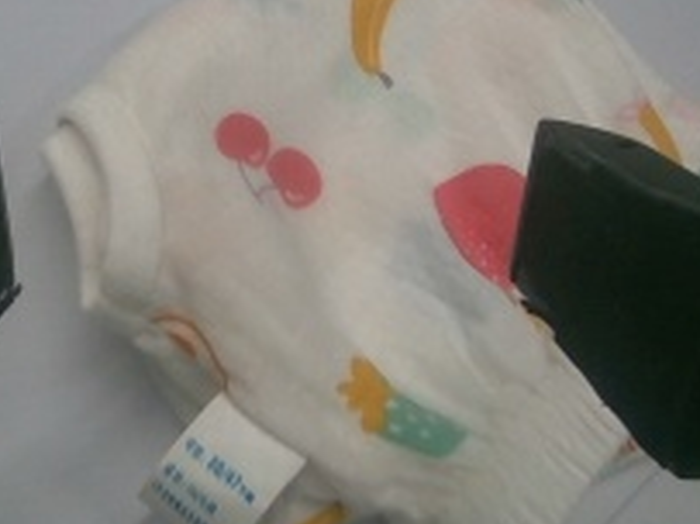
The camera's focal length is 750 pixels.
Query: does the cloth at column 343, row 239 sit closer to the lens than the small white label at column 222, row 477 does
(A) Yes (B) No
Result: B
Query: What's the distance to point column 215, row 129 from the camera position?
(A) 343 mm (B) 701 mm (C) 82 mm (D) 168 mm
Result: D
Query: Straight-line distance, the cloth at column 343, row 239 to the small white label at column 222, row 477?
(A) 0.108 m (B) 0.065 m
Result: B
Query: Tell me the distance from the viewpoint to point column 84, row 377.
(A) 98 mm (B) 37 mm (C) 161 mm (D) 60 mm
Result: C
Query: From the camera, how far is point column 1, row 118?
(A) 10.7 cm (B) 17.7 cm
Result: B
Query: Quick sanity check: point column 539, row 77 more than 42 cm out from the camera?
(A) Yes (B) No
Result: B
